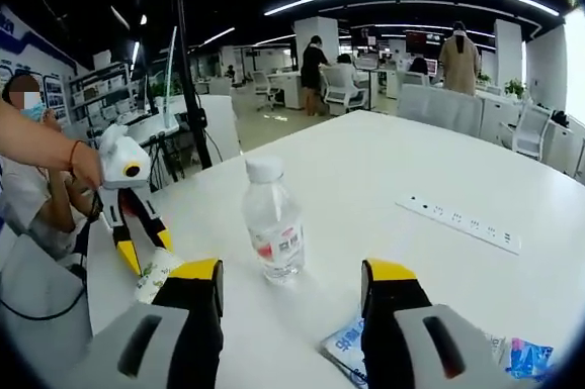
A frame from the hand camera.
Input: Which of the white power strip or the bottle seen at 270,208 could a straight wire from the camera reach using the shorter length?
Output: The bottle.
Input: If the gripper were directly over the white power strip but should be over the bottle seen at 270,208, which way should it shift to correct the error, left or right?
Output: Left.
Input: To help a person at the camera spot the white power strip, should I tell them it's left or right of the bottle seen at 270,208?
Output: Right.
Input: Were both items moved onto the same ray from the camera without changing their distances, which would be the occluded one, the bottle seen at 270,208 or the white power strip?
Output: The white power strip.
